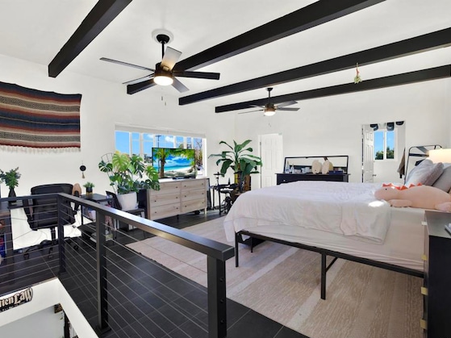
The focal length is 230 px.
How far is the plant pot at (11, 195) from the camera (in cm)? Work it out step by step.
Endpoints: (11, 186), (12, 205)
Actual size: about 25.2 cm
Apparent size = sqrt((12 - 11)^2 + (205 - 186)^2) = 19 px
Distance from the camera = focal length * actual size / apparent size = 230 * 25.2 / 19 = 305.1 cm
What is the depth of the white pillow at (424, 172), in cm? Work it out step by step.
Endpoints: (408, 172), (442, 172)
Actual size: about 33.1 cm
Apparent size = 442 - 408 = 34 px
Distance from the camera = focal length * actual size / apparent size = 230 * 33.1 / 34 = 223.9 cm
